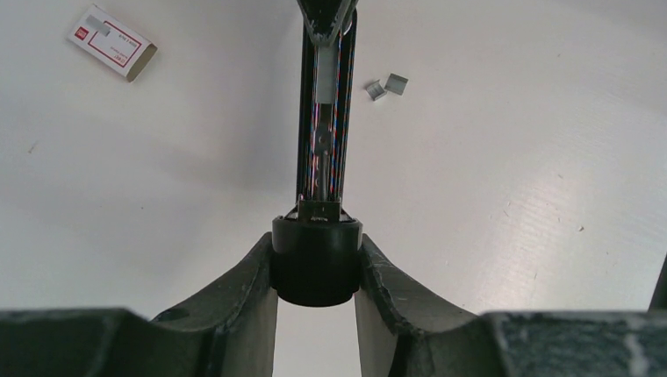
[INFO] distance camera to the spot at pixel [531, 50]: 34.3 centimeters.
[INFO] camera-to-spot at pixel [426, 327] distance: 6.3 centimeters.
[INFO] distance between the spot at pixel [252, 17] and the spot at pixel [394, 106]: 15.4 centimeters.
